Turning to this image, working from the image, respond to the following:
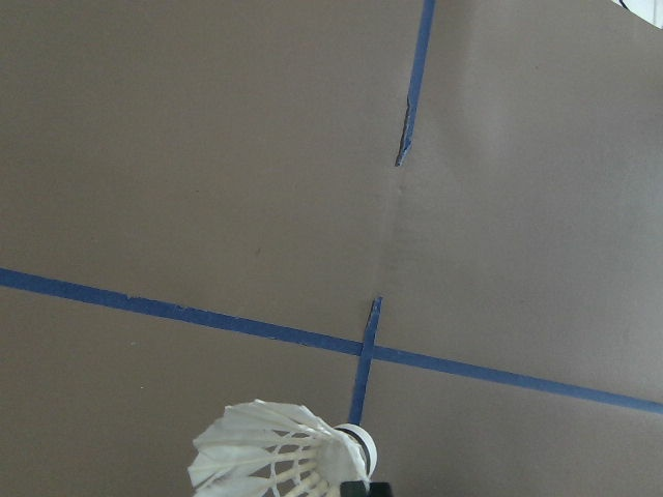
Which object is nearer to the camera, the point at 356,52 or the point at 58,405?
the point at 58,405

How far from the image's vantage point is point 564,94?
17.18 inches

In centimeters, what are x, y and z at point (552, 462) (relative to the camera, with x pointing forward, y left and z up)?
(38.8, -19.1, -16.1)

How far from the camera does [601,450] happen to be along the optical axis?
0.41m

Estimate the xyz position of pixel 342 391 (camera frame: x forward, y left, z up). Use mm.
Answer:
(335, -13, -86)

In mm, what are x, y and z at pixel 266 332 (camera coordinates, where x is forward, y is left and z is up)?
(322, 39, -42)

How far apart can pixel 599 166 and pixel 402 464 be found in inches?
13.02

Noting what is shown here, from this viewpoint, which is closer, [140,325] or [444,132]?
[140,325]

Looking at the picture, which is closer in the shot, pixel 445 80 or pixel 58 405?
pixel 58 405

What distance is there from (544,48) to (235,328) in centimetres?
38.1

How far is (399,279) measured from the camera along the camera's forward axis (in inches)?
14.13

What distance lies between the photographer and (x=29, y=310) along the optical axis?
277 mm

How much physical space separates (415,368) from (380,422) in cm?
4.8

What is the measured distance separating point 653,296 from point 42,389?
516 mm

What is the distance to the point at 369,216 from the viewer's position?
0.36 m

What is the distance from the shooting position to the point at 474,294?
14.95 inches

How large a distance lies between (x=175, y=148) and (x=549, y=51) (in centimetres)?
35.7

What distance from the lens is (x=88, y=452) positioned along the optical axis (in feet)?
0.92

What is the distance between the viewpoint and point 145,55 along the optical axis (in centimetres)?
31.4

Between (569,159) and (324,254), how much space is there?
257mm

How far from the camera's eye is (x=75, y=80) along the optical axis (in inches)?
11.73
